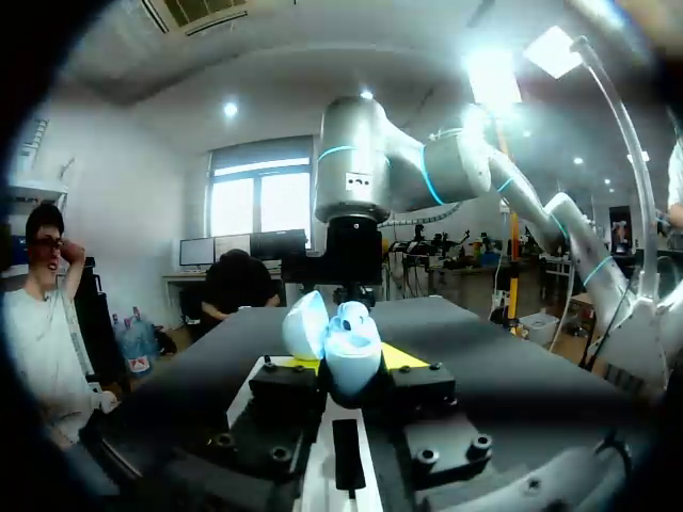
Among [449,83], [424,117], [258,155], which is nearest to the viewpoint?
[449,83]

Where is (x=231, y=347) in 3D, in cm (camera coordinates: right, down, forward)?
(-24.3, 17.5, 38.3)

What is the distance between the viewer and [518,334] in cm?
78.1

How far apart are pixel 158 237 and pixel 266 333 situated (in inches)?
101.70

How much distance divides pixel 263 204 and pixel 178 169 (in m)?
1.41

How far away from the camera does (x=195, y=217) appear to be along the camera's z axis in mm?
2555

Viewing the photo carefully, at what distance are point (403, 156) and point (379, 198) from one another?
94 millimetres

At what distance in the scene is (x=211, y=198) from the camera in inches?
106.07

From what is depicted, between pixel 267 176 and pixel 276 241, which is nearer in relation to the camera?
pixel 276 241

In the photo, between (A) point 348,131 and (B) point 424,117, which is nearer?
(A) point 348,131

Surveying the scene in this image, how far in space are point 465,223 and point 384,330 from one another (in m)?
2.87

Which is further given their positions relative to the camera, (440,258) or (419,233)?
(419,233)

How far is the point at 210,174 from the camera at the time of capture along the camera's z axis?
2.65 metres

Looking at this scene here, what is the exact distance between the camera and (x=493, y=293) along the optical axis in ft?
4.95

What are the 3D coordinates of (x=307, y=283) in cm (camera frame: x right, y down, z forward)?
(-5.0, 2.6, 25.5)

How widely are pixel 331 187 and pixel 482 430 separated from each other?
31.5 cm

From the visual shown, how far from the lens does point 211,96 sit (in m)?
1.50

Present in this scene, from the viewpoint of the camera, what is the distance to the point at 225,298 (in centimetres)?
125.1

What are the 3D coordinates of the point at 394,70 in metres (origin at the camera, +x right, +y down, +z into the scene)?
(0.414, -1.838, 1.563)

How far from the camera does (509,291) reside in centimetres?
150.3

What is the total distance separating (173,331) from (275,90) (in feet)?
9.84

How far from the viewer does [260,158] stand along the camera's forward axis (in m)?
2.70

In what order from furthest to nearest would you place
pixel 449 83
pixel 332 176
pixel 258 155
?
pixel 258 155 → pixel 449 83 → pixel 332 176
